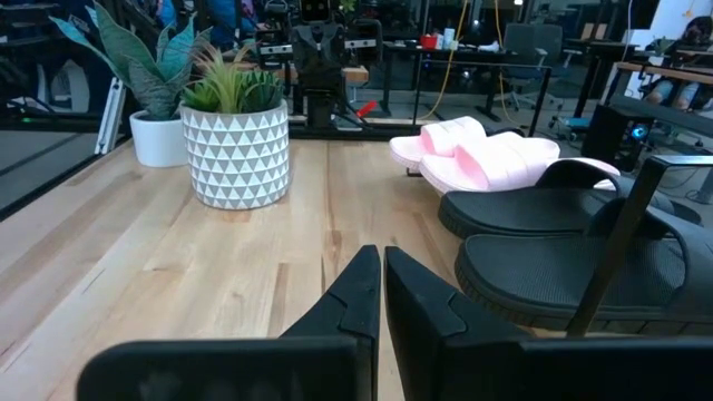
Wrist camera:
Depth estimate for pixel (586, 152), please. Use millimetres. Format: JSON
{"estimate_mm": 3367}
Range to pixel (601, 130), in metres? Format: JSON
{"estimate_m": 3.227}
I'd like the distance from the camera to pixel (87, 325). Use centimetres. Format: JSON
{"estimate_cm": 28.6}
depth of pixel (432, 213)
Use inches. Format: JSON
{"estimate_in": 19.2}
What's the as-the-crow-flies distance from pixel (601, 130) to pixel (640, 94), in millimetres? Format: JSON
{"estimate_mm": 578}
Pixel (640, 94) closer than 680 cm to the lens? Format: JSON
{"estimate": true}
